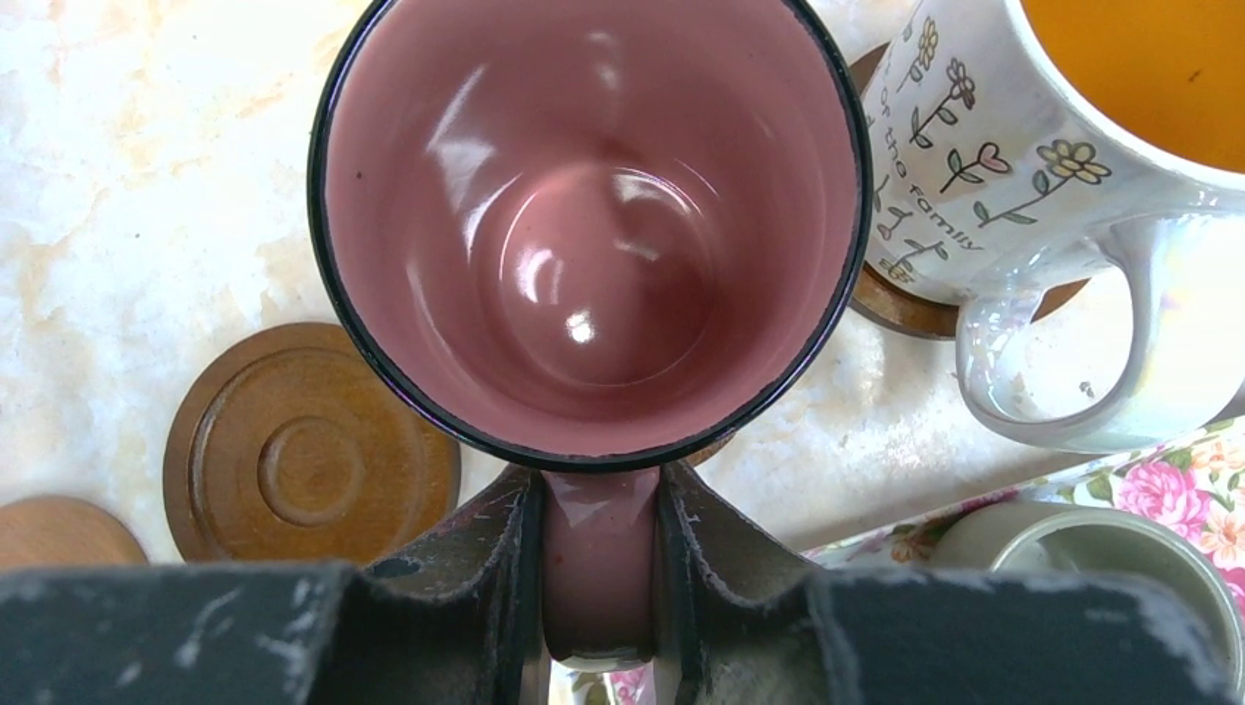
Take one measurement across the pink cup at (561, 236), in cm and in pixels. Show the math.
Real span ~ 8.3 cm
Endpoints: (313, 236), (865, 236)
Span in the image = 865 - 313 = 552 px
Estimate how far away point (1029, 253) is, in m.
0.145
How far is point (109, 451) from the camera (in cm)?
24.5
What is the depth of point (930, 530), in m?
0.215
